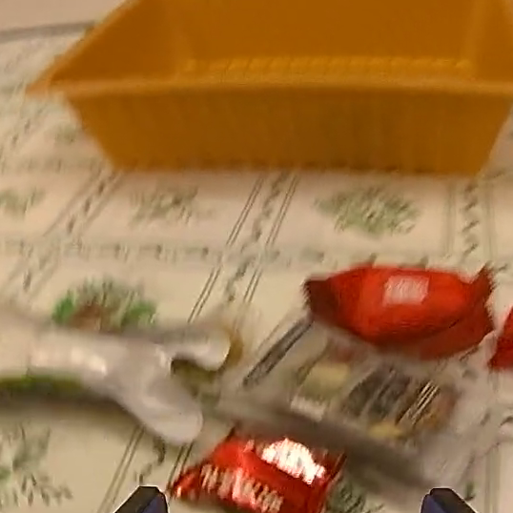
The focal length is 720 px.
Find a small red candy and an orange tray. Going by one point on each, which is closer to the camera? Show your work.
Small red candy: pixel (420, 312), depth ≈ 23.5 cm
Orange tray: pixel (293, 40), depth ≈ 49.5 cm
Compare the depths: 23.5 < 49.5
Closer to the camera: small red candy
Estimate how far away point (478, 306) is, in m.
0.238
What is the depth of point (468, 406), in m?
0.217
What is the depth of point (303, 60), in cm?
50.2
